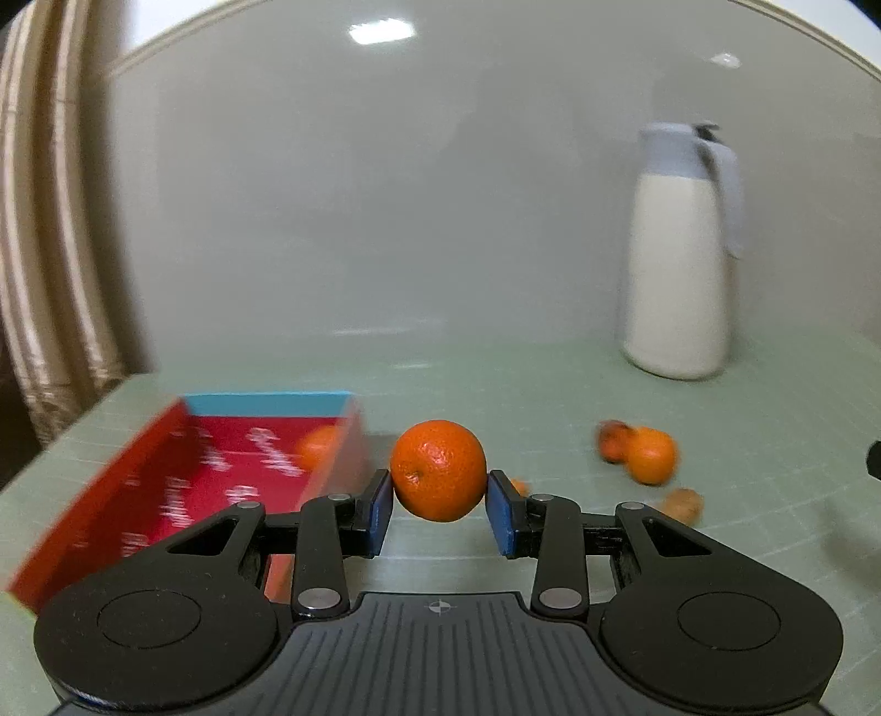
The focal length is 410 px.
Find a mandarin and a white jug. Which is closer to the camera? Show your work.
Mandarin: pixel (439, 470), depth ~ 13.5 cm
White jug: pixel (683, 264), depth ~ 33.6 cm
Compare the depths: 13.5 < 33.6
Closer to the camera: mandarin
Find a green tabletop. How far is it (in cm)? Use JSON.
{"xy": [550, 396], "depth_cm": 38.5}
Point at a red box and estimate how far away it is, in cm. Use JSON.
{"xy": [181, 484], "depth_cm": 28.7}
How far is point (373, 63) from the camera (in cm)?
38.8
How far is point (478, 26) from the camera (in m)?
0.357
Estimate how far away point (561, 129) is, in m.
0.406
